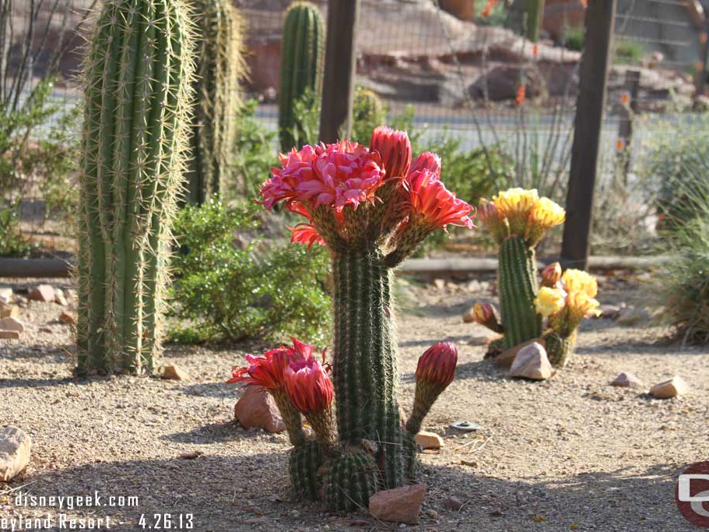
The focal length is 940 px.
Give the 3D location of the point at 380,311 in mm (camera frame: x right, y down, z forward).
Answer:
(79, 135, 2824)

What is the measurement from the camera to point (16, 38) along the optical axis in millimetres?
12026

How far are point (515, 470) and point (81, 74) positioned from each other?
2466mm

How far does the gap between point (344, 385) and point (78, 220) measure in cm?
176

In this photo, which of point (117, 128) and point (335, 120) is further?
point (335, 120)

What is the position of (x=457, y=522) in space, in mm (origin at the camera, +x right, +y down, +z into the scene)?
(305, 760, 2805)

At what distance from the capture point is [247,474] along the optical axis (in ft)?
10.4

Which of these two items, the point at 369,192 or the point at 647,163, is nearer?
the point at 369,192

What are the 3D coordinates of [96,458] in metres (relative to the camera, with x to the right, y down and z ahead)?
(-0.86, 0.64, 3.16)

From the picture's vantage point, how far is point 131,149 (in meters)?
3.95

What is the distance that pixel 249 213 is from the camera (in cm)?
498

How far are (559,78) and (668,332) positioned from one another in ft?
59.1

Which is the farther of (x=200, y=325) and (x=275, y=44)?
(x=275, y=44)

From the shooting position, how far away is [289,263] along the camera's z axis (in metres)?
4.97

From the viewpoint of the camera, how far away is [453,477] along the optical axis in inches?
127

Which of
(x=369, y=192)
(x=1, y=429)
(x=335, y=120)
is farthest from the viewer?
(x=335, y=120)

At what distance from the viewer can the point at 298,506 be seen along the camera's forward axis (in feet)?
9.33

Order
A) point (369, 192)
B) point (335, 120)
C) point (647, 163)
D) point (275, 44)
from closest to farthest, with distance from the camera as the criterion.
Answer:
point (369, 192)
point (335, 120)
point (647, 163)
point (275, 44)

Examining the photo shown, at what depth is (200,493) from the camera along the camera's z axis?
2931mm

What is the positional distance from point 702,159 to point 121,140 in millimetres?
6066

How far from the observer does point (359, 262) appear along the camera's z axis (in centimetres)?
279

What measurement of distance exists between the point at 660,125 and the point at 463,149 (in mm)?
1986

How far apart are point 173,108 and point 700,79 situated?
1226 centimetres
